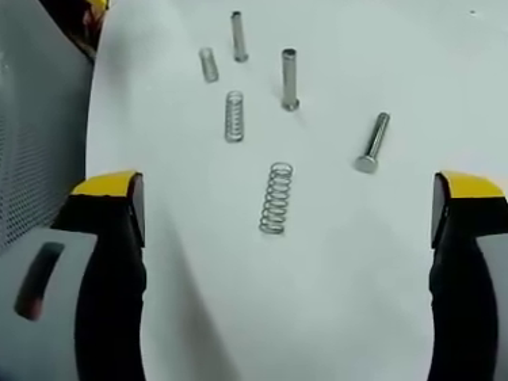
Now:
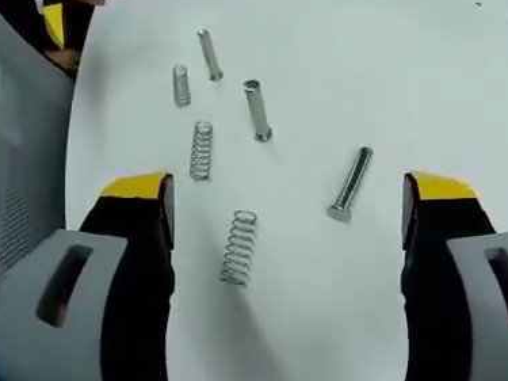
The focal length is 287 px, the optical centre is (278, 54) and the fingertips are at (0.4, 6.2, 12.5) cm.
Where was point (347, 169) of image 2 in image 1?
[368, 131]
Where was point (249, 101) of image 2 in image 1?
[285, 68]
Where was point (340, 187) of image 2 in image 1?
[365, 143]
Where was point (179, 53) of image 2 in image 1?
[202, 39]
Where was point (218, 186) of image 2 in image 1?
[251, 147]
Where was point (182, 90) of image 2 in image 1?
[210, 68]
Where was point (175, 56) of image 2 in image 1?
[199, 41]
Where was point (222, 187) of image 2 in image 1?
[255, 148]
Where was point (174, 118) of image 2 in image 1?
[203, 92]
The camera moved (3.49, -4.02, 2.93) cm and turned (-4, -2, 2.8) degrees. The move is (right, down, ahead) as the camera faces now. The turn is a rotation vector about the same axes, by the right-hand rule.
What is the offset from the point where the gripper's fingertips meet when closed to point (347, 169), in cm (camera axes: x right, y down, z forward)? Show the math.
In image 1: (368, 131)
Lens distortion: significant, but it mostly cancels in the depth
With the camera's turn undone = (368, 131) rotated by (4, 2, -2.8) degrees = (381, 106)
Parallax in y = 106 - 169 = -63 px
Pixels from centre = 106 - 54 = 52 px
Depth = (focal length * move down - pixels from centre * move ahead) / parallax = (287 * (-4.02) - 52 * 2.93) / (-63) = (-1153.74 - 152.36) / (-63) = -1306.1 / (-63) = 20.7 cm
Right of the camera: about 5.4 cm
Down from the camera: about 8.9 cm
From the fingertips = (right, down, depth) - fingertips = (5.4, 8.9, 20.7) - (0.4, 6.2, 12.5) = (5.0, 2.7, 8.2) cm
Between the fingers? no
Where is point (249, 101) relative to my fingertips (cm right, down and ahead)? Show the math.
In image 1: (285, 68)
Lens distortion: small
With the camera's turn undone = (285, 68) rotated by (4, 2, -2.8) degrees = (295, 47)
Parallax in y = 47 - 101 = -54 px
Pixels from centre = 47 - 54 = -7 px
Depth = (focal length * move down - pixels from centre * move ahead) / parallax = (287 * (-4.02) - (-7) * 2.93) / (-54) = (-1153.74 - (-20.51)) / (-54) = -1133.23 / (-54) = 21.0 cm
Right of the camera = (x - centre x) * depth / focal length = (249 - 278) * 21.0 / 287 = -2.1 cm
Down from the camera = (y - centre y) * depth / focal length = (101 - 54) * 21.0 / 287 = 3.4 cm
From the fingertips = (right, down, depth) - fingertips = (-2.1, 3.4, 21.0) - (0.4, 6.2, 12.5) = (-2.5, -2.8, 8.5) cm
Between the fingers? no
